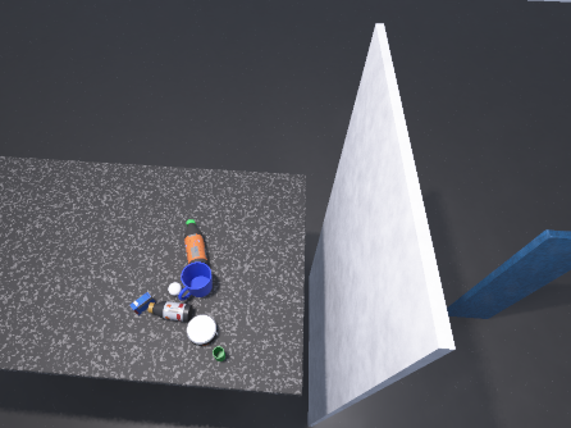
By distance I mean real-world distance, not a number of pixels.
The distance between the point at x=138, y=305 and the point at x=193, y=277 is 18.1cm.
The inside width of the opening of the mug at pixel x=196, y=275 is 8.3cm.
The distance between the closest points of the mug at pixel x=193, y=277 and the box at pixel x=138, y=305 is 8.0cm.
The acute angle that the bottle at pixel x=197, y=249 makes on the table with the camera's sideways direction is 73°.
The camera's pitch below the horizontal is 52°.
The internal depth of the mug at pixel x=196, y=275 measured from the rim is 7.3cm.
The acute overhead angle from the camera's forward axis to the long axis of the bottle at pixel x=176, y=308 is 88°.
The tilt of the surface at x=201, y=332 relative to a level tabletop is 0°.
